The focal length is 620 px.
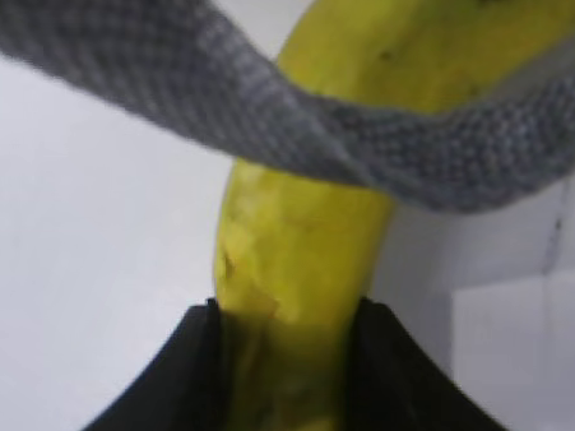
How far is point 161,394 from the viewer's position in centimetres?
8.6

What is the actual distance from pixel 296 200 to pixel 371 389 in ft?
0.103

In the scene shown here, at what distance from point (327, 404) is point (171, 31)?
0.064 m

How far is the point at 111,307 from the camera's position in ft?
0.552

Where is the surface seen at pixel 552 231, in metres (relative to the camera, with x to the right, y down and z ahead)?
(0.056, 0.003, 0.133)

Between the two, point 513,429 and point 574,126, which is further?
point 513,429

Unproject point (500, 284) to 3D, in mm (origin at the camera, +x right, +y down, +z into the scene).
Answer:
(47, 15, 139)

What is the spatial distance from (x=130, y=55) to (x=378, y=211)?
0.047 metres

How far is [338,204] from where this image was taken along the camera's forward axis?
0.313ft

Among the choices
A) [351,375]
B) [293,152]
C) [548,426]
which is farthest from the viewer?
[548,426]

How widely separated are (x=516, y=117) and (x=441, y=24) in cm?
1.8

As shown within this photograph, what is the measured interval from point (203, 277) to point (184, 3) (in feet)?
0.318

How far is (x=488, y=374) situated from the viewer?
0.145m

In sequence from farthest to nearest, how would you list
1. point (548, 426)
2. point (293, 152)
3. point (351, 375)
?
point (548, 426)
point (351, 375)
point (293, 152)

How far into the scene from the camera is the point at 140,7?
68 millimetres

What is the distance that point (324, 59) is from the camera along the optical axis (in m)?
0.095

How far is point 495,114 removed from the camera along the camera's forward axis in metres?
0.092

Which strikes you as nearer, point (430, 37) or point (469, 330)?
point (430, 37)

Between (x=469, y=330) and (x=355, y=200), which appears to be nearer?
(x=355, y=200)

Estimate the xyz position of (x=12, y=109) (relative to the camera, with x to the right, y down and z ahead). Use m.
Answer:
(-0.070, -0.027, 0.161)

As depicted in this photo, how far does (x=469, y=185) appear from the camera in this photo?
0.088m

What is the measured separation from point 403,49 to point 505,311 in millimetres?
73

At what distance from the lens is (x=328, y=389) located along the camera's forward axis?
0.337 feet
